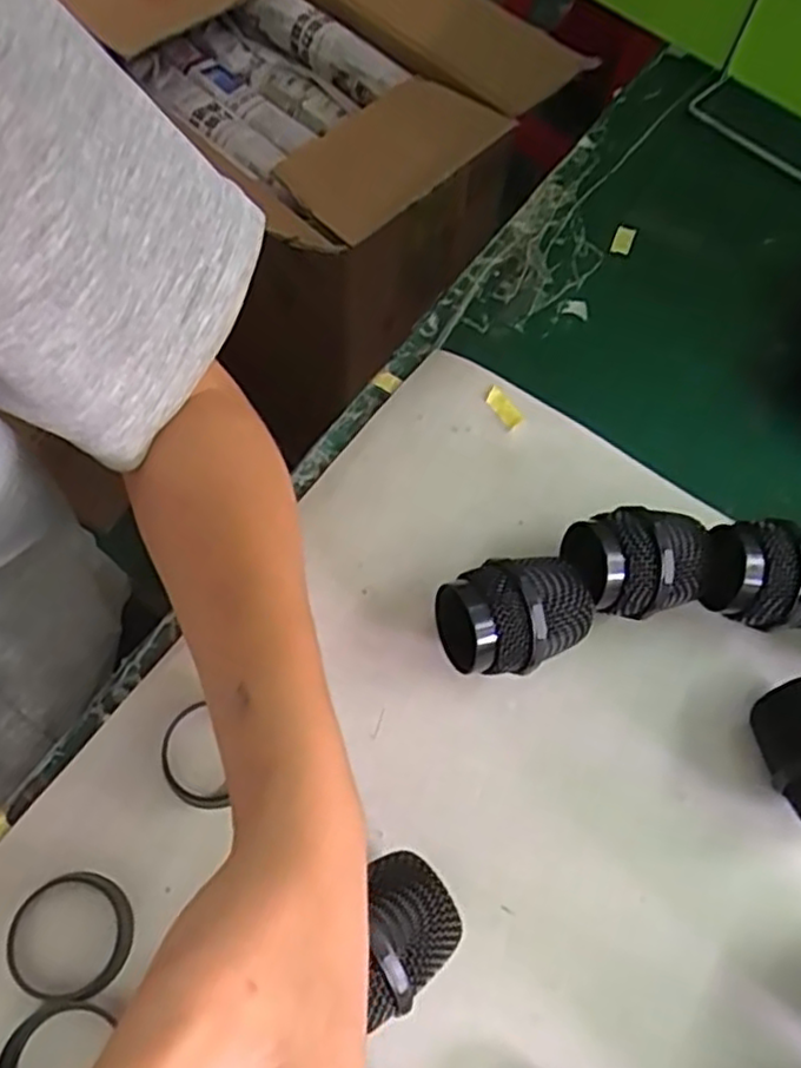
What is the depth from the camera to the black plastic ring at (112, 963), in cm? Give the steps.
Edge pixels: (70, 872), (70, 1001)
Actual span across the line of sight ≈ 4.8 cm
Span in the image = 1001 - 872 = 129 px
Focal length ≈ 790 px
Depth = focal length * actual span / span in the image = 790 * 4.8 / 129 = 29.4 cm
